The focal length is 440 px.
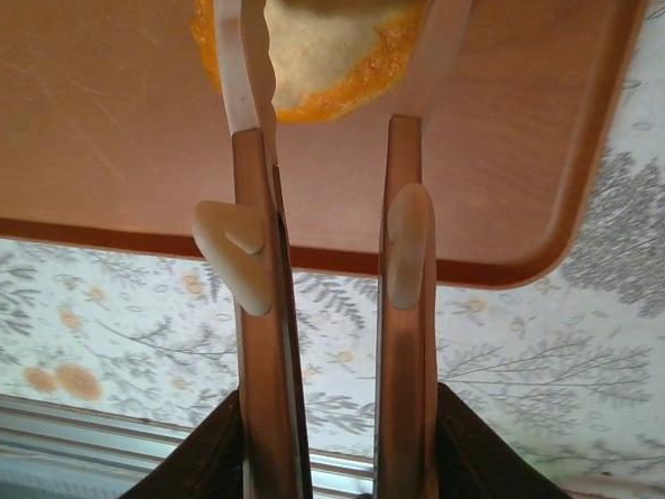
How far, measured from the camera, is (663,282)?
21.4cm

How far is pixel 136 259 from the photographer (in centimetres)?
27.5

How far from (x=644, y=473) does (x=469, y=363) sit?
5.42 inches

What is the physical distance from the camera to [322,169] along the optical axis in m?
0.219

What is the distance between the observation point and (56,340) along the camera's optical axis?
32.9 centimetres

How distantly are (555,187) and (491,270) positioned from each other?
5.0cm

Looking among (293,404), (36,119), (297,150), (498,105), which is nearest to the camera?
(293,404)

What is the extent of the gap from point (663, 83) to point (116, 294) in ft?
1.045

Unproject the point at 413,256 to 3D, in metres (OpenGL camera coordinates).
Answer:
(0.015, -0.001, -0.082)

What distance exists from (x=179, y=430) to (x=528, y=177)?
0.316 meters

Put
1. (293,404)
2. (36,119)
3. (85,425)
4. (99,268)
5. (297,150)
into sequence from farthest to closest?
1. (85,425)
2. (99,268)
3. (36,119)
4. (297,150)
5. (293,404)

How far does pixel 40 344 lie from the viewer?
0.336 metres

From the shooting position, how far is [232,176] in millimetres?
231

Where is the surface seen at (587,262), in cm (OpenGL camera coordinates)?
(12.7, -0.7, -21.7)

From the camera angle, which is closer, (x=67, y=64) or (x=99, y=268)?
(x=67, y=64)

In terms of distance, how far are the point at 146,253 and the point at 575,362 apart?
254 millimetres

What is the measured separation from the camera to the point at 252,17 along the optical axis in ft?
0.353

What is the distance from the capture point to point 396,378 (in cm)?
7.8

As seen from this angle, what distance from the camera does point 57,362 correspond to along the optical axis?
341mm

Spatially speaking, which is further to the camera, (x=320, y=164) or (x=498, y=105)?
(x=320, y=164)

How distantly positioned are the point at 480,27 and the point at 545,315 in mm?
149

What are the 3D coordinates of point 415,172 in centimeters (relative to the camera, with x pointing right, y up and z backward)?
(1.7, 1.6, -8.9)

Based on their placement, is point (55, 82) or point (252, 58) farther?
point (55, 82)
